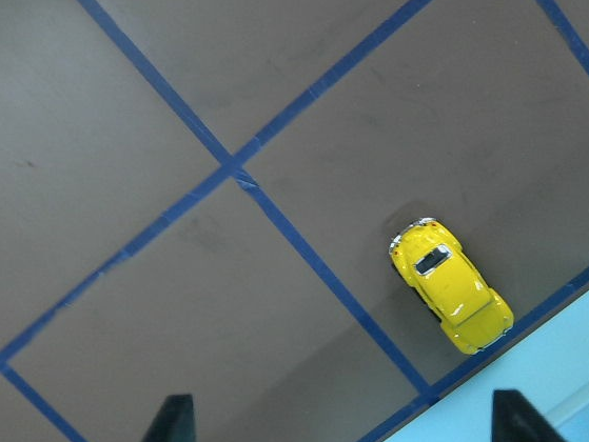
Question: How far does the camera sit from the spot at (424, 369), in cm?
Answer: 38.5 centimetres

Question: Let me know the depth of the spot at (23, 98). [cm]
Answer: 34.9 centimetres

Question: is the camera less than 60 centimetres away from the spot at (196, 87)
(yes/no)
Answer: yes

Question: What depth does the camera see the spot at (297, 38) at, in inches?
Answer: 13.4 inches

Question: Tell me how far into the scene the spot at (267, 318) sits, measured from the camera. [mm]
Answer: 377 millimetres

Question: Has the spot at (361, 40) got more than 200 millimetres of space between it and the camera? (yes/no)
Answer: yes

